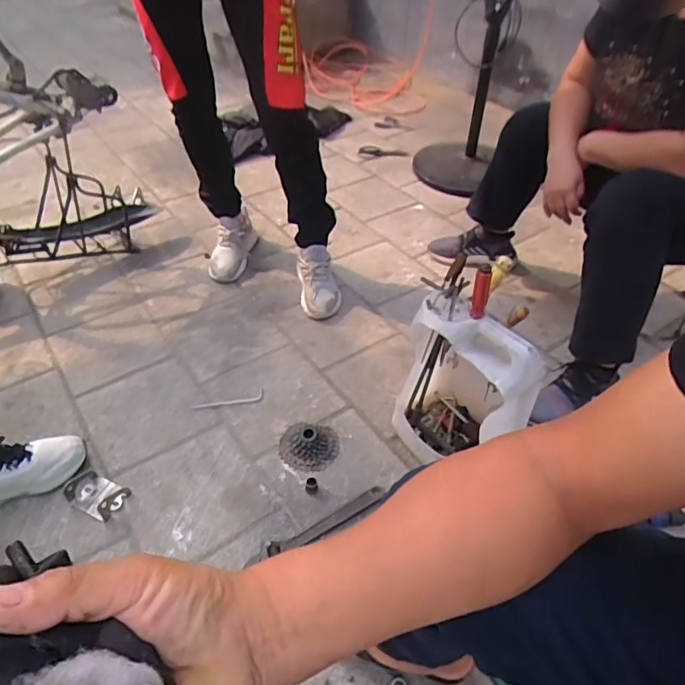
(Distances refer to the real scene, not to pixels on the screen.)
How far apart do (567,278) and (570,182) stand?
37.6cm

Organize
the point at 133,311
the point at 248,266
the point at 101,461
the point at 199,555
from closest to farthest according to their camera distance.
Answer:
1. the point at 199,555
2. the point at 101,461
3. the point at 133,311
4. the point at 248,266

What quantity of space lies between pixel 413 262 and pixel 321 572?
164.7cm

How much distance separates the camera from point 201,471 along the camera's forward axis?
3.328 ft

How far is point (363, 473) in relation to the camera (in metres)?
1.011

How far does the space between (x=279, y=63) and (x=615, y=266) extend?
101.7 cm

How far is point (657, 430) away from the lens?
285 mm

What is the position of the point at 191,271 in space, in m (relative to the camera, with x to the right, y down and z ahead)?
(-0.477, -0.224, 1.646)

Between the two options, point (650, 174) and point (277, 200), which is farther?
point (277, 200)

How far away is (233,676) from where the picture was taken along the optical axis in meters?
0.270

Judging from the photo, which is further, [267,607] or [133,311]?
[133,311]

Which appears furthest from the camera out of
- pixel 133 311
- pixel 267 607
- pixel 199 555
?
pixel 133 311

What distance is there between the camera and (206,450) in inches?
41.57

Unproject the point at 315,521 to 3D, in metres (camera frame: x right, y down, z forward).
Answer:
(-0.049, 0.323, 0.937)

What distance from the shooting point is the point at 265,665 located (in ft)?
0.914

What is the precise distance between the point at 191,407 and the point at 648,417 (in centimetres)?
101.3

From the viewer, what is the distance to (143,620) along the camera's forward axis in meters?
0.253

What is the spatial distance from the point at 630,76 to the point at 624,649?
169.9 centimetres

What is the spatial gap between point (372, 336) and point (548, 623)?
3.338ft

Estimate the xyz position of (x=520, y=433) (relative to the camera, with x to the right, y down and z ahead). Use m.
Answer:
(0.129, 0.066, 0.377)

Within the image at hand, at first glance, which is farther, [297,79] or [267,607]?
[297,79]

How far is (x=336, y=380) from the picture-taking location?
1.242 m

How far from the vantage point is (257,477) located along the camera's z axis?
1008 mm
